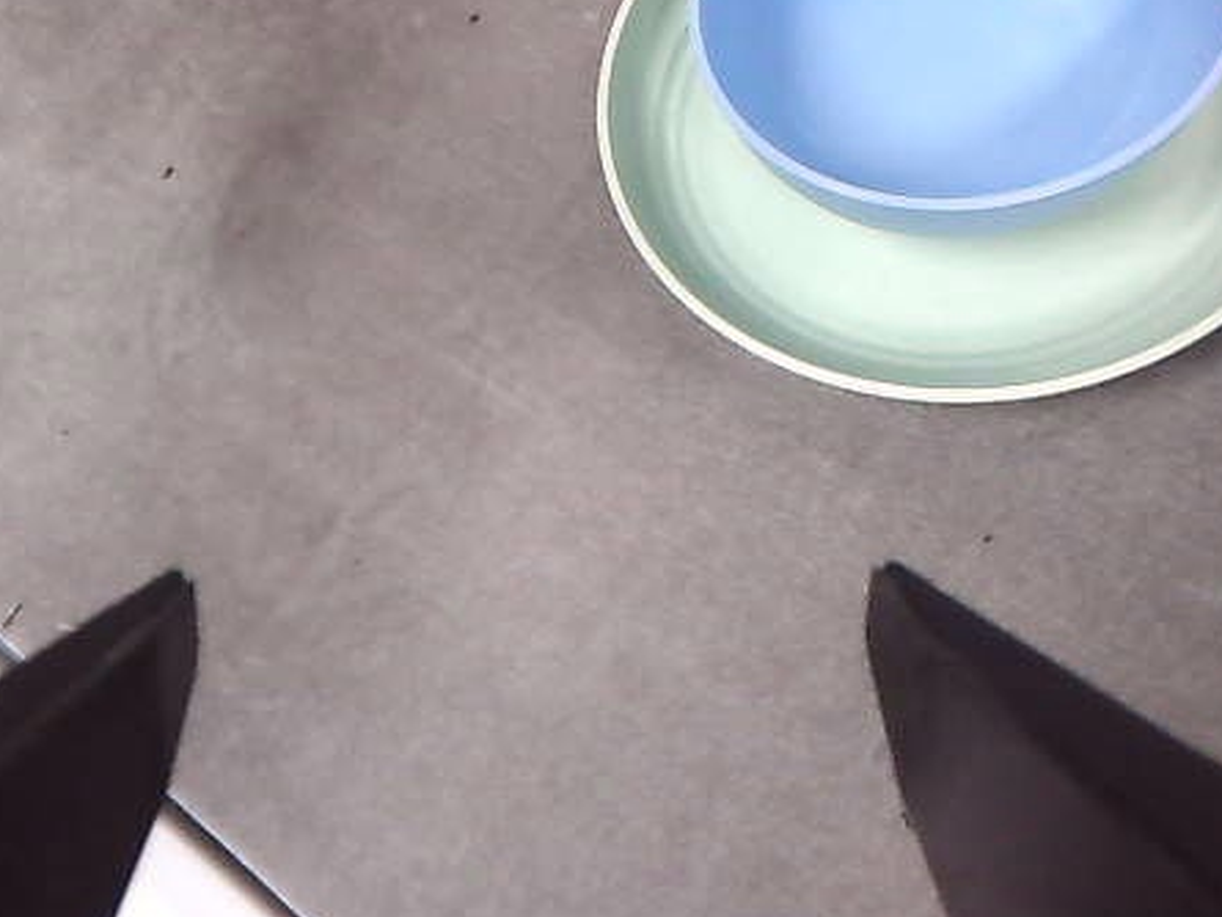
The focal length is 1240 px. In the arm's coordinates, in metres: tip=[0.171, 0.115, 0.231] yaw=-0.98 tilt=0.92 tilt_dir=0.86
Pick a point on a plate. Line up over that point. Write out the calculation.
Plate: at (1005, 301)
Going straight down, the gripper lands at: (806, 836)
Error right in the image ≈ 0.067 m
Error up in the image ≈ 0.133 m
Image right, in the arm's axes = (cos(yaw), sin(yaw)) = (cos(-0.98), sin(-0.98)) = (0.557, -0.830)
Image up, in the arm's axes = (-sin(yaw), cos(yaw)) = (0.830, 0.557)
Move = error right × image right + error up × image up = 0.067 × (0.557, -0.830) + 0.133 × (0.830, 0.557) = (0.148, 0.018) m
New position = tip + move = (0.171, 0.115) + (0.148, 0.018) = (0.319, 0.133) m
Distance to move = √(0.148² + 0.018²) = 0.149 m
Lined up already (within 0.02 m)? 0.149 ≥ 0.02, so no
